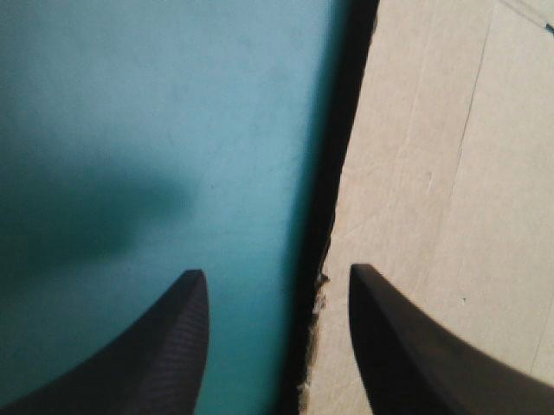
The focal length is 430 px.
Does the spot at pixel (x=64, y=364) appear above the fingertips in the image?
no

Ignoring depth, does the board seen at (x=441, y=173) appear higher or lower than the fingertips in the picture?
higher

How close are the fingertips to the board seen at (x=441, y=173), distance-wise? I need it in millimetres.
146 mm

